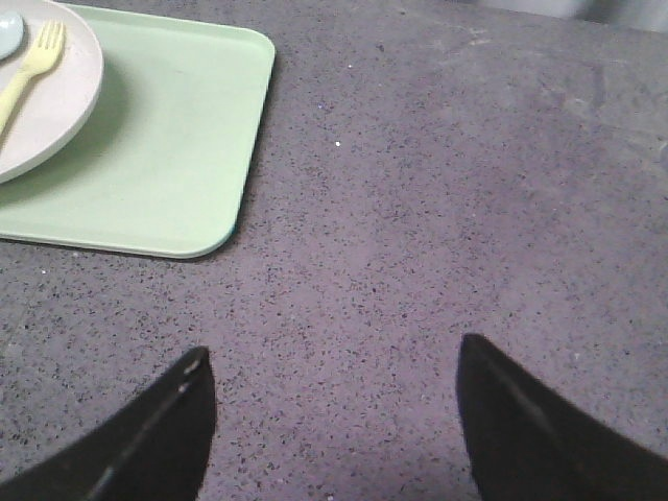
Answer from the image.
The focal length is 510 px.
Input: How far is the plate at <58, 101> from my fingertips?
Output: approximately 41.4 centimeters
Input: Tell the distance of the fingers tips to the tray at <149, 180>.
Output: approximately 31.4 centimeters
